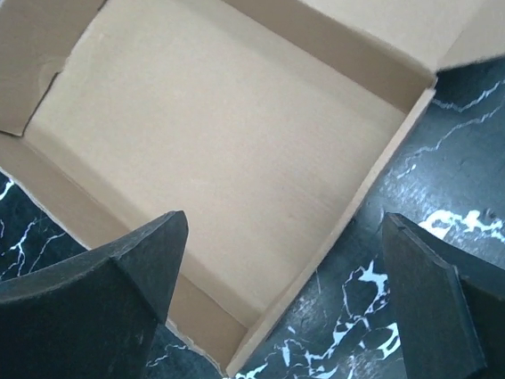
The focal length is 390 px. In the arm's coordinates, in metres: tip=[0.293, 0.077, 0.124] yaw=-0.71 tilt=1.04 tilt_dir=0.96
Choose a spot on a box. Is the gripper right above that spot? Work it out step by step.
Box: at (199, 86)
Where the gripper would land: (317, 227)
Gap right in the image ≈ -0.084 m
Gap up in the image ≈ 0.104 m
Image right, in the arm's axes = (cos(yaw), sin(yaw)) = (cos(-0.71), sin(-0.71)) = (0.758, -0.652)
Image up, in the arm's axes = (-sin(yaw), cos(yaw)) = (0.652, 0.758)
Move = gap right * image right + gap up * image up = -0.084 * (0.758, -0.652) + 0.104 * (0.652, 0.758) = (0.004, 0.134) m
New position = tip + move = (0.293, 0.077) + (0.004, 0.134) = (0.297, 0.211) m
Distance to move = sqrt(0.004^2 + 0.134^2) = 0.134 m
Lined up (within 0.02 m)? 0.134 >= 0.02, so no
